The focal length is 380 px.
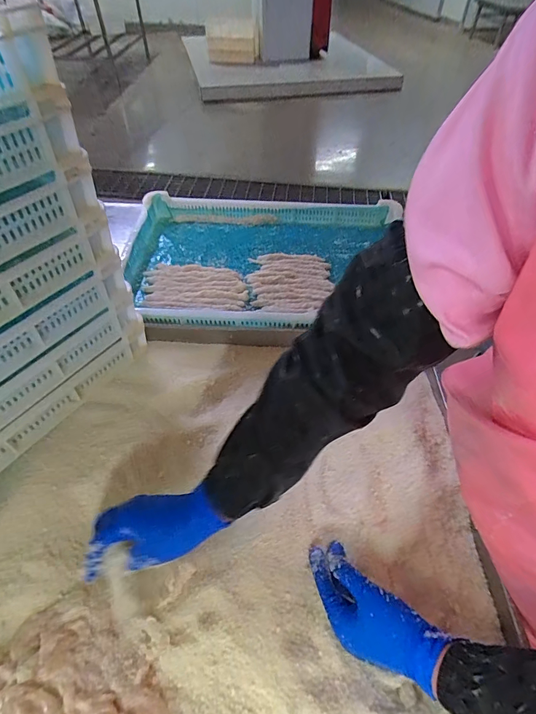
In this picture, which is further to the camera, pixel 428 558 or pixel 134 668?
pixel 428 558

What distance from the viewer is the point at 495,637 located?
16.43 inches

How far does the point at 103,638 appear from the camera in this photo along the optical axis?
41.2 centimetres

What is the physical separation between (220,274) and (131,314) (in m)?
0.24

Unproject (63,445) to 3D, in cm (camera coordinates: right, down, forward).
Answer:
(-30.5, 13.1, 56.5)

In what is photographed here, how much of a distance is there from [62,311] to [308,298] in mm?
430

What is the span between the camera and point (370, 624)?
15.11 inches

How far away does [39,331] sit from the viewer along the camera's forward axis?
45.8cm

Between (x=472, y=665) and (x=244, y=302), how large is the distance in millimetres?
596

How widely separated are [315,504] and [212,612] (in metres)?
0.18

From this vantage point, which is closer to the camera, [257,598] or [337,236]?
[257,598]

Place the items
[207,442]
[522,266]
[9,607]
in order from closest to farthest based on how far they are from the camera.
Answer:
[522,266] < [9,607] < [207,442]

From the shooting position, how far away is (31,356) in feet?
1.53

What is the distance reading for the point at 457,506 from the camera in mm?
500

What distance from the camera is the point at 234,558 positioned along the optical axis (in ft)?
1.51

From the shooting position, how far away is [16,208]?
0.37 meters

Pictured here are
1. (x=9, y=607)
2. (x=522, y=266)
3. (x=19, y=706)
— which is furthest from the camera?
(x=9, y=607)

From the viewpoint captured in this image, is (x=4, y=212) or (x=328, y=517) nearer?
(x=4, y=212)

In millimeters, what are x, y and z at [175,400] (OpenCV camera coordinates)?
(-154, 72, 632)

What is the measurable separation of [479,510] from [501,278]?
10.57 inches

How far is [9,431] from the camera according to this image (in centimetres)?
48.8

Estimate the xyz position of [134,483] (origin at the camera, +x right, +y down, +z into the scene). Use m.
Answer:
(-0.191, 0.181, 0.544)

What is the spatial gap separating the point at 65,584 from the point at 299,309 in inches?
21.13
